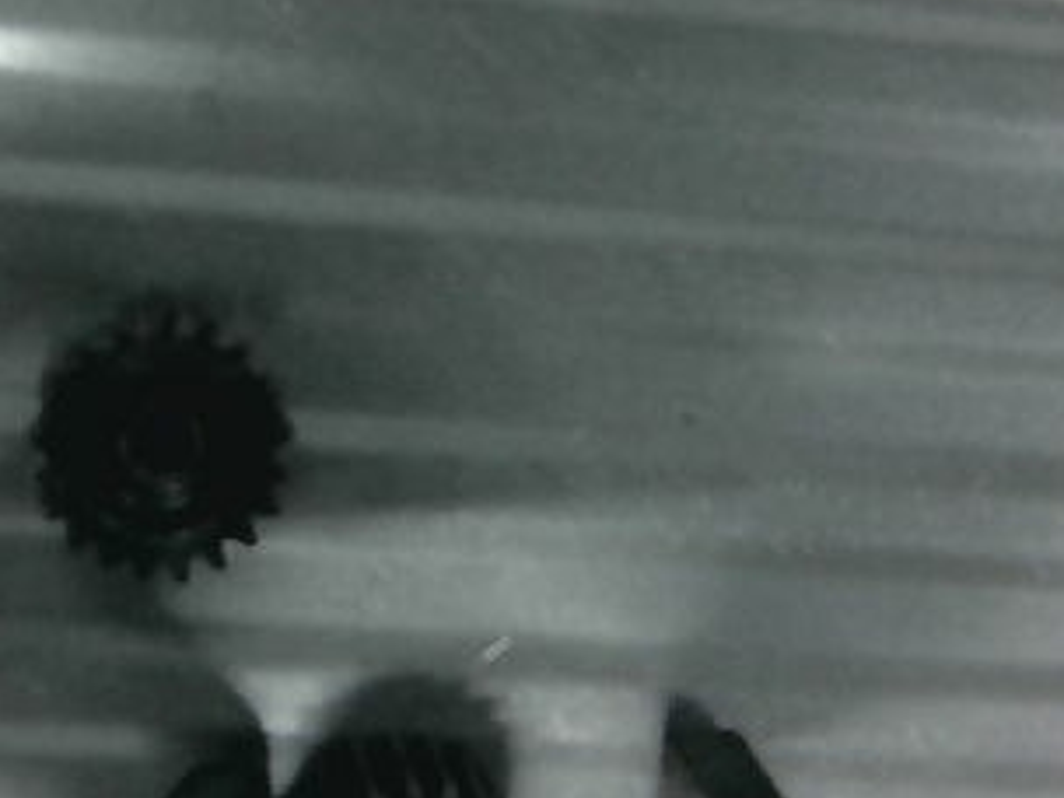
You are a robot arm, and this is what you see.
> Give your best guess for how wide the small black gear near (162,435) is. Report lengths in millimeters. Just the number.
19
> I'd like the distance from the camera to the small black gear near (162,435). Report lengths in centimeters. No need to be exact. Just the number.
13
